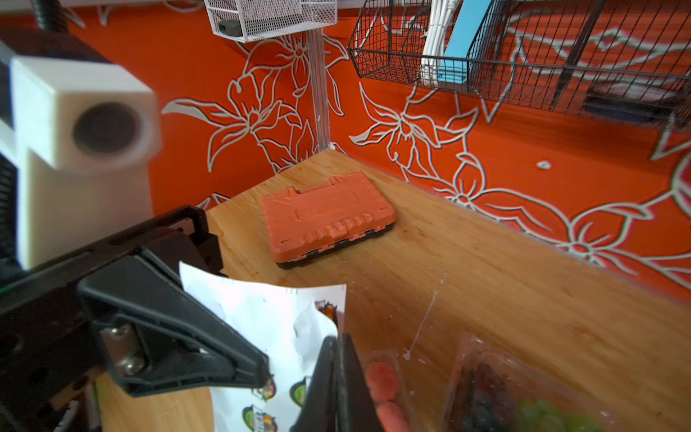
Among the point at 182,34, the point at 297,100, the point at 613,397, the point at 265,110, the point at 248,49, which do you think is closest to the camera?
the point at 613,397

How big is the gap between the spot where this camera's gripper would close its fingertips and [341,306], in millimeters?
15

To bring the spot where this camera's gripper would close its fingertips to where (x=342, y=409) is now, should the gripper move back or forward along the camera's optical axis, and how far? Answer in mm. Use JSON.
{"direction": "back", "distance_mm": 30}

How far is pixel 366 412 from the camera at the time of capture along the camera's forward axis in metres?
0.061

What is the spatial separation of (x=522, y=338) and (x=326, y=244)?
0.345 metres

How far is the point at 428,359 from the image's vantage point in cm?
35.3

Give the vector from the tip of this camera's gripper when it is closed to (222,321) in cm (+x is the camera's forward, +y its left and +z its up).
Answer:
(1.1, 5.1, 0.5)

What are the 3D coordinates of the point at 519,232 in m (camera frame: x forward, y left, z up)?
(0.531, -0.400, -0.044)

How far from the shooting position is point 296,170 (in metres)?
0.778

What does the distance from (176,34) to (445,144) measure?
2.111 ft

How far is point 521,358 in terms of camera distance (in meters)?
0.347

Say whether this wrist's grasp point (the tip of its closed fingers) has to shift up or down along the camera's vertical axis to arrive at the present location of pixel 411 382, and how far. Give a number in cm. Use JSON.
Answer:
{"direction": "down", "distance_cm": 17.0}

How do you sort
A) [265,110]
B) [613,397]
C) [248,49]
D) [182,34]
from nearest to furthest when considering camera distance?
[613,397]
[182,34]
[248,49]
[265,110]

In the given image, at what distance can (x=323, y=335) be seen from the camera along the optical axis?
0.315 feet

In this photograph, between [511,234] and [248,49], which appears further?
[248,49]

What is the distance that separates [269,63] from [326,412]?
2.514ft

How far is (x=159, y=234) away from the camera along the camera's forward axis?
137mm

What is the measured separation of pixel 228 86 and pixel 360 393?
28.06 inches

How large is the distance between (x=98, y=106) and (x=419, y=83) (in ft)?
1.491

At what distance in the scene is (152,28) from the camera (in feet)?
1.576

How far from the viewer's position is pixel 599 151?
0.421 metres

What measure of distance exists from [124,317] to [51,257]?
0.047 m

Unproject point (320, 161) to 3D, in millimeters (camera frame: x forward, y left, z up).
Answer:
(813, 59, 154)

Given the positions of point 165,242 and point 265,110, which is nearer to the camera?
point 165,242

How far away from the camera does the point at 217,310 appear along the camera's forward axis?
10.6cm

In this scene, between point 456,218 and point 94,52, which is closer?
point 94,52

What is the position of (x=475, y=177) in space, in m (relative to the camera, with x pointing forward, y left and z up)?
(0.579, -0.329, 0.075)
